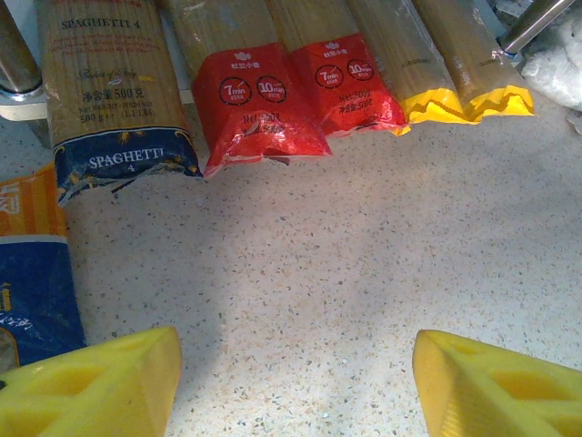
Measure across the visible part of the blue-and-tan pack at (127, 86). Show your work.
Real size ≈ 7.6 cm
Edges: (47, 102), (175, 77)
Size in pixels = √((175 − 47)² + (102 − 77)²) = 130 px
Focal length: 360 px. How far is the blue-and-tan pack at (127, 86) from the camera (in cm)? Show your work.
Depth = focal length × real size ÷ size in pixels = 360 × 7.6 ÷ 130 = 21.0 cm
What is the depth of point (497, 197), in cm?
39.6
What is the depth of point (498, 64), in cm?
32.0
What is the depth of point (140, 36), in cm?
23.1
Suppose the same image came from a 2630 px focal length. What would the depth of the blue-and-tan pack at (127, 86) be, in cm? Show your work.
Depth = focal length × real size ÷ size in pixels = 2630 × 7.6 ÷ 130 = 153.8 cm
